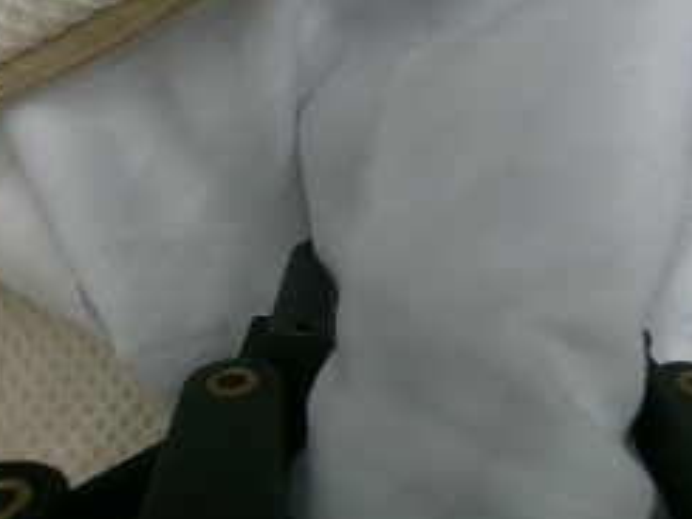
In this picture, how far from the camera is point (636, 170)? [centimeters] 6.6
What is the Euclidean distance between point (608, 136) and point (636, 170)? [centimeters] 0.5
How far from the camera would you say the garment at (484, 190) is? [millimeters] 71
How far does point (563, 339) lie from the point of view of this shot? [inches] 2.5
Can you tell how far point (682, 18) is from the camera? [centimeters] 6.9
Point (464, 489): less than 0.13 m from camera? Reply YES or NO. YES.
